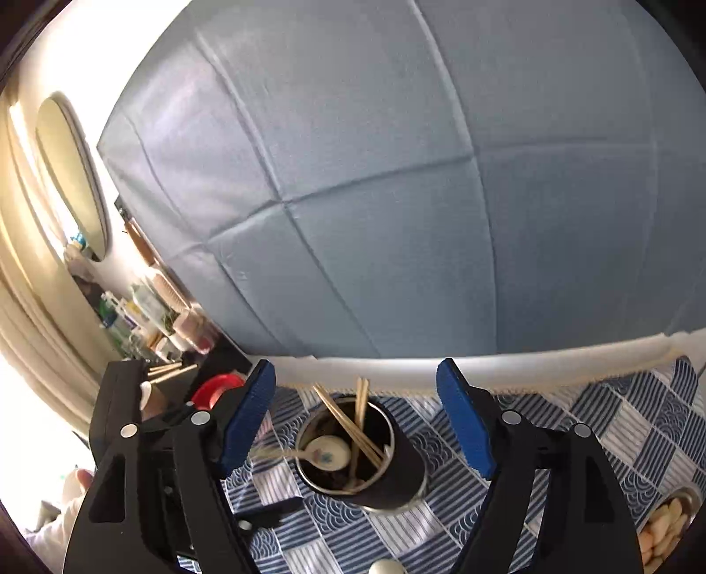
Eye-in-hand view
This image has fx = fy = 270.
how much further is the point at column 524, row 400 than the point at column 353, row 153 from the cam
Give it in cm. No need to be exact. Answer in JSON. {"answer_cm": 8}
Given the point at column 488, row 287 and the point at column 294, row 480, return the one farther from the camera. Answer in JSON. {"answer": "point at column 294, row 480"}
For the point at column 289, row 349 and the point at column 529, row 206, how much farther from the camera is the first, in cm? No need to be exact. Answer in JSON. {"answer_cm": 34}
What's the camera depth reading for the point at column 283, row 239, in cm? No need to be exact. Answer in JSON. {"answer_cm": 33}
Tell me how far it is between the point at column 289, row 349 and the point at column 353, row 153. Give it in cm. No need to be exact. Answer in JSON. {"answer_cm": 42}
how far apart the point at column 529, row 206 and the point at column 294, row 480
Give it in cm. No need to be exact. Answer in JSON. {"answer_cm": 48}
